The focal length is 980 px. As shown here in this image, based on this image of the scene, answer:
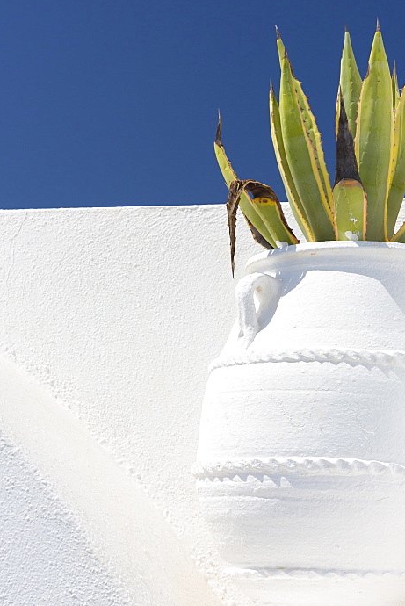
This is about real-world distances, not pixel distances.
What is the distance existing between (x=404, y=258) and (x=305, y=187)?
22 centimetres

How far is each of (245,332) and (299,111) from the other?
393 millimetres

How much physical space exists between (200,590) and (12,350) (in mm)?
816

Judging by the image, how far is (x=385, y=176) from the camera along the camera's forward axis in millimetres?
1674

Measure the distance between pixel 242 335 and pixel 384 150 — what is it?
40 centimetres

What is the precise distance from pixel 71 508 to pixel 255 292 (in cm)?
47

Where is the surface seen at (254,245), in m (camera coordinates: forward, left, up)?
(2.29, -0.12, 0.13)

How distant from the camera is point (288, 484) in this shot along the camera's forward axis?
1.47 meters

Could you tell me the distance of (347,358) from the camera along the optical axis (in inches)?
59.1

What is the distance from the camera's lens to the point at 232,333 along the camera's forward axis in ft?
5.60

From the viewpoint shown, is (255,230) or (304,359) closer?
(304,359)

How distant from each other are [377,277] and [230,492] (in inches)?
16.4

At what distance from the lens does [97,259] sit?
7.91ft

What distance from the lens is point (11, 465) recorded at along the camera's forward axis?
165 cm

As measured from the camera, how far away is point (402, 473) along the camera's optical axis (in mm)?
1453

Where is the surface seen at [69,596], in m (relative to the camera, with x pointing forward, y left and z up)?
(1.56, 0.21, -0.47)

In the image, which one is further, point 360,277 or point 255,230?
point 255,230

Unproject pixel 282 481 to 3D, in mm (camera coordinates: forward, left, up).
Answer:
(1474, -120, -268)

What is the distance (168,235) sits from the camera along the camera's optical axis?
2.36 metres

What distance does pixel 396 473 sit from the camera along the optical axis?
1.45 meters
